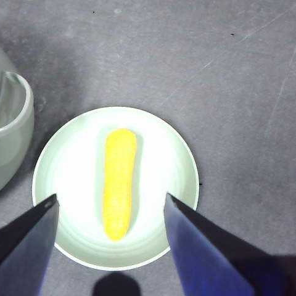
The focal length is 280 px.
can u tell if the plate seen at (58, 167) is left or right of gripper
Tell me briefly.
Going by the photo, left.
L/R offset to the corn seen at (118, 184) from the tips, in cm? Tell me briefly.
Close to 0.8cm right.
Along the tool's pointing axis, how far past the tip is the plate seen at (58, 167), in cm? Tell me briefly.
I'd say 21.3cm.
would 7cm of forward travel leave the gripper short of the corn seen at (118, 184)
Yes
